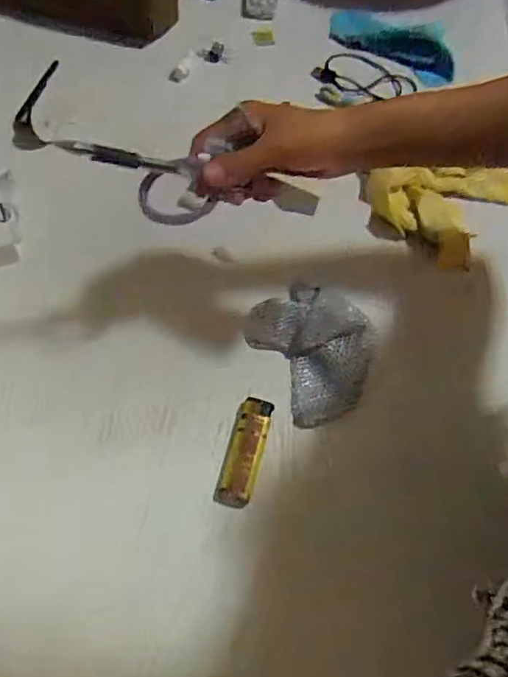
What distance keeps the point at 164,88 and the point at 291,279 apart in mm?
285

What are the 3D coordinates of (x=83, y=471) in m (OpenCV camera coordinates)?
(-0.131, 0.102, 0.441)

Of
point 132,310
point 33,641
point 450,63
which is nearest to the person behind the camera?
point 33,641

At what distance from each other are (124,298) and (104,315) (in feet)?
0.077

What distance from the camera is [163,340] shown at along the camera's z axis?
490 millimetres

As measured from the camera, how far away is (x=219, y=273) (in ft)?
1.716

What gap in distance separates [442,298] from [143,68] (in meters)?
0.417

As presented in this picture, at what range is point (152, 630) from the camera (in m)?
0.403

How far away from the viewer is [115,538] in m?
0.426

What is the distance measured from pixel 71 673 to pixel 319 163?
1.246 feet

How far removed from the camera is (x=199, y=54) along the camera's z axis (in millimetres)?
675

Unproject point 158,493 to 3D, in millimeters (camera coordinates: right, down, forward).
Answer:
(-73, 118, 442)

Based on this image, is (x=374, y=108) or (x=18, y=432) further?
(x=18, y=432)

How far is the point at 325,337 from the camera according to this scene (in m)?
0.483

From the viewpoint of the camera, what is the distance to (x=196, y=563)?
427mm

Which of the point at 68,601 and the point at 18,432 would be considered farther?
the point at 18,432

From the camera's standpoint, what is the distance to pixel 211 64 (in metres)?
0.677

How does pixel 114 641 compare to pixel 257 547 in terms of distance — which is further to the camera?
pixel 257 547

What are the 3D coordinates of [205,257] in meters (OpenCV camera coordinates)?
(-0.046, -0.076, 0.534)

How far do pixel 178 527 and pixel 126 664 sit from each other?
0.093 m

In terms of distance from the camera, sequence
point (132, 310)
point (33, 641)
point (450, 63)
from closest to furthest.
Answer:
point (33, 641), point (132, 310), point (450, 63)

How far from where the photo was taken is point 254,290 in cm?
51.5
